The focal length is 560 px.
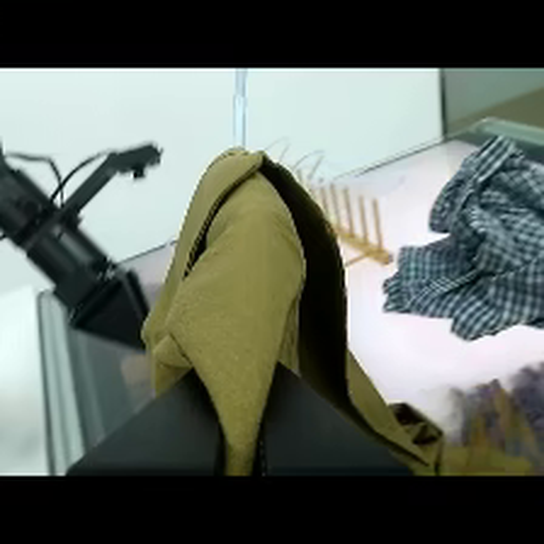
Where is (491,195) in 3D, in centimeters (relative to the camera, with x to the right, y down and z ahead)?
(33.5, -14.1, 73.2)

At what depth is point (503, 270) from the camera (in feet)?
2.238

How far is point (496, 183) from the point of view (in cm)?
73.2

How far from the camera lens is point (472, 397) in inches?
23.91

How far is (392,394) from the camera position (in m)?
0.641

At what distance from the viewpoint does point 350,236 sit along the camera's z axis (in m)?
0.984

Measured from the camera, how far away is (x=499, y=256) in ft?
2.210

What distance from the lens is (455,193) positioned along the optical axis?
0.794 metres

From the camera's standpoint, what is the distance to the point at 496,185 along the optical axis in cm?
73.3

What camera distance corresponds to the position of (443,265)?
30.79 inches
